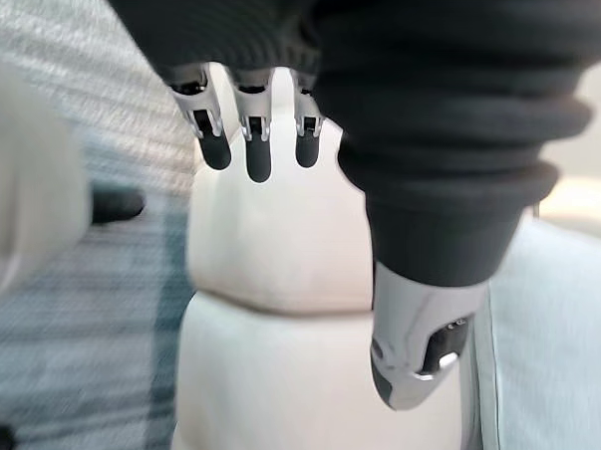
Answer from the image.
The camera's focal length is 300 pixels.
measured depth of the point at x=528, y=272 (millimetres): 359
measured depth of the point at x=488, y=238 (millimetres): 64
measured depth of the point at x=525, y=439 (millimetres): 334
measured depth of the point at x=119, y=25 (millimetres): 603
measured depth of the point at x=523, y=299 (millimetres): 356
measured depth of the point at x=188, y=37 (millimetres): 70
